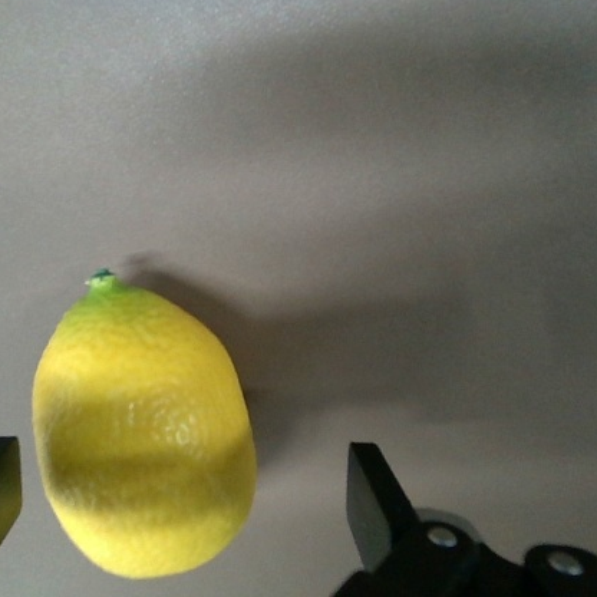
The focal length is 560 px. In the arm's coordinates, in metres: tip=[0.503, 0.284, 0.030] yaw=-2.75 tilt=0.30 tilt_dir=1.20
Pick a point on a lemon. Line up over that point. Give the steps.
Lemon: at (144, 426)
Spot straight below the gripper: (184, 469)
Error right in the image ≈ -0.004 m
Error up in the image ≈ 0.028 m
Image right, in the arm's axes = (cos(yaw), sin(yaw)) = (cos(-2.75), sin(-2.75)) = (-0.924, -0.382)
Image up, in the arm's axes = (-sin(yaw), cos(yaw)) = (0.382, -0.924)
Move = error right × image right + error up × image up = -0.004 × (-0.924, -0.382) + 0.028 × (0.382, -0.924) = (0.014, -0.024) m
Target = tip + move = (0.503, 0.284) + (0.014, -0.024) = (0.517, 0.260) m
Length of the move = √(0.014² + (-0.024)²) = 0.028 m
Already lined up (within 0.02 m)? 0.028 ≥ 0.02, so no
